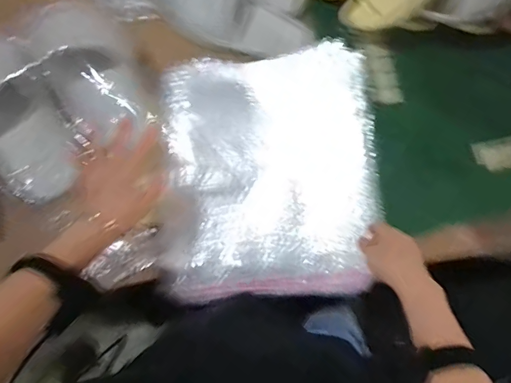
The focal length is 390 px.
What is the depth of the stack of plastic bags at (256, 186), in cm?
64.0
